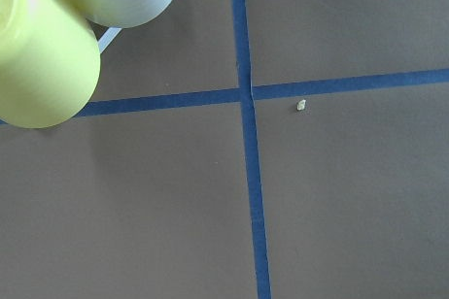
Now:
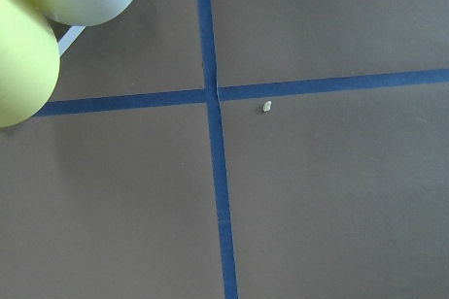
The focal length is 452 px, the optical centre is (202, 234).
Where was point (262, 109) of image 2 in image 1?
[297, 107]
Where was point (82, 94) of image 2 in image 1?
[118, 95]
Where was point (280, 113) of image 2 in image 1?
[314, 111]
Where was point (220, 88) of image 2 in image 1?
[254, 88]
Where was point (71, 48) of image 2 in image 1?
[107, 49]
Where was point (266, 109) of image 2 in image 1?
[301, 107]
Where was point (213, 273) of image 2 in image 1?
[246, 271]
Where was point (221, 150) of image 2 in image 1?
[254, 149]
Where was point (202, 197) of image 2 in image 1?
[235, 196]
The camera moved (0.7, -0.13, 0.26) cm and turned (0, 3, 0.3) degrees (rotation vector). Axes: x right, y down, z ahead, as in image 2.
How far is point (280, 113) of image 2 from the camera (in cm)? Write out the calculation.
Same point in image 1: (314, 111)
Lens distortion: small
With the camera's turn undone = (314, 111) rotated by (0, -3, -0.3) degrees = (289, 112)
Parallax in x = 289 − 280 = 9 px, too small to triangulate
Depth by eye ≈ 33.2 cm
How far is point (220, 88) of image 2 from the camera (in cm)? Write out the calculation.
Same point in image 1: (254, 88)
Lens distortion: small
With the camera's turn undone = (254, 88) rotated by (0, -3, -0.3) degrees = (229, 88)
Parallax in x = 229 − 220 = 9 px, too small to triangulate
Depth by eye ≈ 33.0 cm
